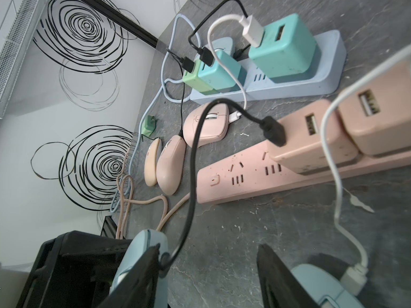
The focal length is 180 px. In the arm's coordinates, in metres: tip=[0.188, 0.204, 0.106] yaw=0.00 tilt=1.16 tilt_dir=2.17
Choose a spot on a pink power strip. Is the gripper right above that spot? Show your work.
Pink power strip: at (248, 178)
Spot straight below the gripper: (303, 246)
Offset right in the image ~ -0.029 m
Offset up in the image ~ 0.056 m
Image right, in the arm's axes = (cos(yaw), sin(yaw)) = (cos(0.00), sin(0.00)) = (1.000, 0.000)
Image up, in the arm's axes = (-sin(yaw), cos(yaw)) = (0.000, 1.000)
Move = offset right * image right + offset up * image up = -0.029 * (1.000, 0.000) + 0.056 * (0.000, 1.000) = (-0.029, 0.056) m
Target = tip + move = (0.188, 0.204) + (-0.029, 0.056) = (0.159, 0.260) m
Distance to move = sqrt((-0.029)**2 + 0.056**2) = 0.063 m
Lined up (within 0.02 m)? 0.063 >= 0.02, so no
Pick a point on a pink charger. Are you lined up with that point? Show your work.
Pink charger: at (309, 137)
Spot straight below the gripper: (303, 246)
Offset right in the image ~ 0.050 m
Offset up in the image ~ 0.055 m
Image right, in the arm's axes = (cos(yaw), sin(yaw)) = (cos(0.00), sin(0.00)) = (1.000, 0.000)
Image up, in the arm's axes = (-sin(yaw), cos(yaw)) = (0.000, 1.000)
Move = offset right * image right + offset up * image up = 0.050 * (1.000, 0.000) + 0.055 * (0.000, 1.000) = (0.050, 0.055) m
Target = tip + move = (0.188, 0.204) + (0.050, 0.055) = (0.238, 0.259) m
Distance to move = sqrt(0.050**2 + 0.055**2) = 0.074 m
Lined up (within 0.02 m)? 0.074 >= 0.02, so no
